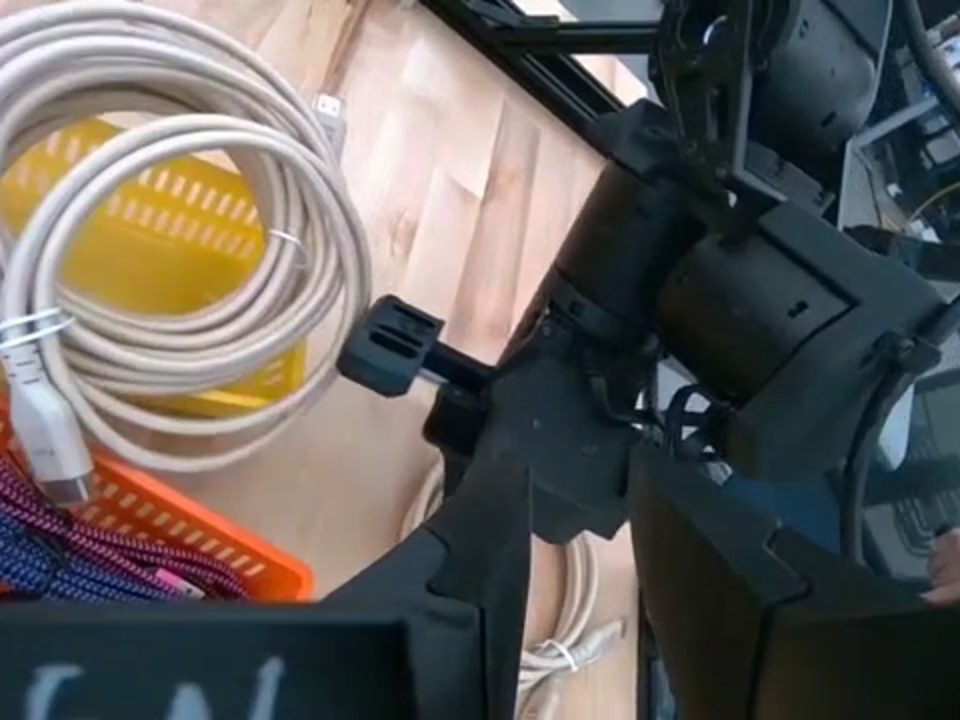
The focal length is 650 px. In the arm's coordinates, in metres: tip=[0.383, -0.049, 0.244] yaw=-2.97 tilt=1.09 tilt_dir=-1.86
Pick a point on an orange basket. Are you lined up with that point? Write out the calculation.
Orange basket: at (141, 509)
Where the gripper would land if lowered vertically: (166, 657)
Gap right in the image ≈ -0.034 m
Gap up in the image ≈ 0.041 m
Image right, in the arm's axes = (cos(yaw), sin(yaw)) = (cos(-2.97), sin(-2.97)) = (-0.985, -0.171)
Image up, in the arm's axes = (-sin(yaw), cos(yaw)) = (0.171, -0.985)
Move = gap right · image right + gap up · image up = -0.034 · (-0.985, -0.171) + 0.041 · (0.171, -0.985) = (0.041, -0.035) m
Target = tip + move = (0.383, -0.049) + (0.041, -0.035) = (0.424, -0.084) m
Distance to move = √(0.041² + (-0.035)²) = 0.054 m
Lined up (within 0.02 m)? 0.054 ≥ 0.02, so no
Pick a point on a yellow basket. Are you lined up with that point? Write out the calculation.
Yellow basket: at (167, 249)
Where the gripper would land if lowered vertically: (166, 657)
Gap right in the image ≈ -0.056 m
Gap up in the image ≈ 0.179 m
Image right, in the arm's axes = (cos(yaw), sin(yaw)) = (cos(-2.97), sin(-2.97)) = (-0.985, -0.171)
Image up, in the arm's axes = (-sin(yaw), cos(yaw)) = (0.171, -0.985)
Move = gap right · image right + gap up · image up = -0.056 · (-0.985, -0.171) + 0.179 · (0.171, -0.985) = (0.086, -0.167) m
Target = tip + move = (0.383, -0.049) + (0.086, -0.167) = (0.469, -0.216) m
Distance to move = √(0.086² + (-0.167)²) = 0.188 m
Lined up (within 0.02 m)? 0.188 ≥ 0.02, so no
